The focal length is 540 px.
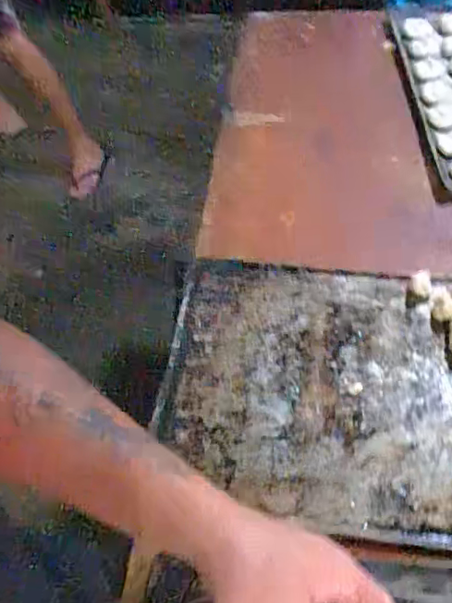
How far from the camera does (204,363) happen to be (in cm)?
64.6

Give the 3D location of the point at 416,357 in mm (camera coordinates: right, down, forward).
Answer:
(226, 67, 610)

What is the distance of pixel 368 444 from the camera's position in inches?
22.38

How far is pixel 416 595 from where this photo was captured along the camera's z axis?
0.46 metres

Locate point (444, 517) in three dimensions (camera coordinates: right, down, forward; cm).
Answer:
(22.1, 21.9, 50.8)

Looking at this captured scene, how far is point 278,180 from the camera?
0.92 meters

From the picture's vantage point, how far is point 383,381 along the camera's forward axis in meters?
0.60

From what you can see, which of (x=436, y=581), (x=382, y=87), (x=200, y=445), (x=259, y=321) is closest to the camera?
(x=436, y=581)

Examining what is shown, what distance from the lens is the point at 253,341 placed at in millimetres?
663

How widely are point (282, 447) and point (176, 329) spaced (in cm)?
18.5

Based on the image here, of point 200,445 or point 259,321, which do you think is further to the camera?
point 259,321

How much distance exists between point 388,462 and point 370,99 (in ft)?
2.21

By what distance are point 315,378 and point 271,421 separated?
0.07m

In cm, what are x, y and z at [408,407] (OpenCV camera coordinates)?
(20.6, 12.0, 57.9)

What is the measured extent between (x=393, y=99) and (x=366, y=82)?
0.07m

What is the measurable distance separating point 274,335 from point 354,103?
1.781 feet

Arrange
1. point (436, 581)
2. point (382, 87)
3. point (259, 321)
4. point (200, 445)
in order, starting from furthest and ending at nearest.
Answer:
point (382, 87)
point (259, 321)
point (200, 445)
point (436, 581)

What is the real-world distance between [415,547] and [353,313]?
11.09 inches

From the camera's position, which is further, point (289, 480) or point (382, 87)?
point (382, 87)

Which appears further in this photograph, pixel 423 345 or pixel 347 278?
pixel 347 278

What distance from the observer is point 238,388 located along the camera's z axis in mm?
630

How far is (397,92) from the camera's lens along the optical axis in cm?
93.4

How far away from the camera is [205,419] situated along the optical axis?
23.97 inches
